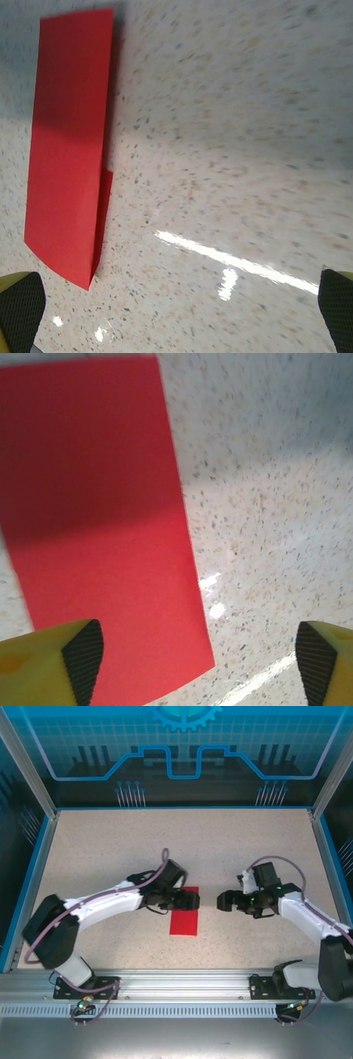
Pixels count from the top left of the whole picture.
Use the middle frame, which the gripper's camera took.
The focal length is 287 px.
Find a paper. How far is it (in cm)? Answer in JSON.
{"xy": [92, 515], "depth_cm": 15.6}
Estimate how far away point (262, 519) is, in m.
0.206
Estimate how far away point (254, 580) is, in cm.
20.9
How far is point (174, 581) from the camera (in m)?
0.182
